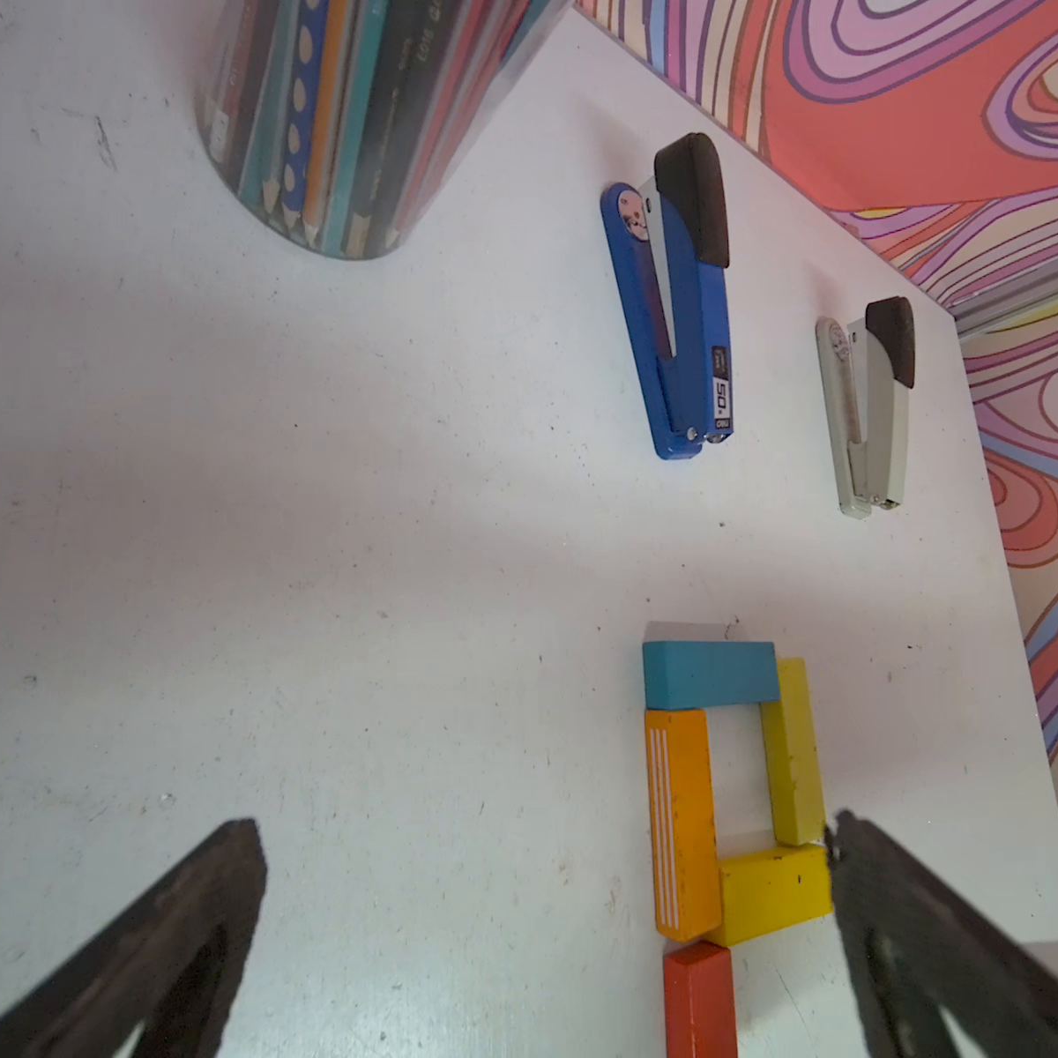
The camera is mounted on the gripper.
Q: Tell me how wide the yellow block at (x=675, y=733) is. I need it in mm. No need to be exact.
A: Looks like 30 mm.
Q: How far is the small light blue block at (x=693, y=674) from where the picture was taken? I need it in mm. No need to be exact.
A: I'd estimate 276 mm.
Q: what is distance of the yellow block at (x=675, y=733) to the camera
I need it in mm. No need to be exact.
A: Approximately 266 mm.
